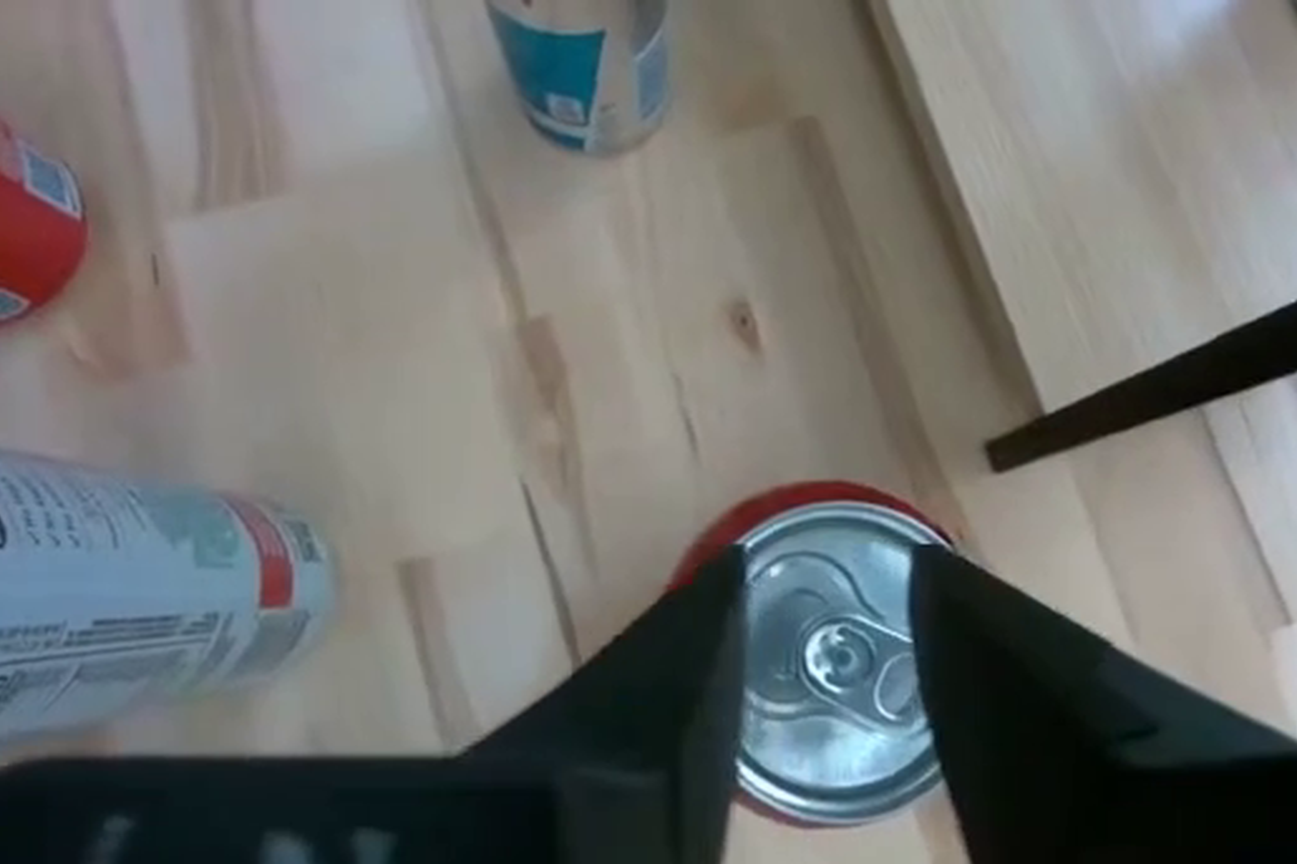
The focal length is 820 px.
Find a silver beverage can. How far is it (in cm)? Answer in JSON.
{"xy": [585, 46], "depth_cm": 22.2}
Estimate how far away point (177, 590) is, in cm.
16.9
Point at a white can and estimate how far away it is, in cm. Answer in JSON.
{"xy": [149, 588], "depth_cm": 16.1}
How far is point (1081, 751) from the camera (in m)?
0.061
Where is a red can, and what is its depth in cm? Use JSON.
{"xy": [26, 212], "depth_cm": 22.9}
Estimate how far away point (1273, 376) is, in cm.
14.1
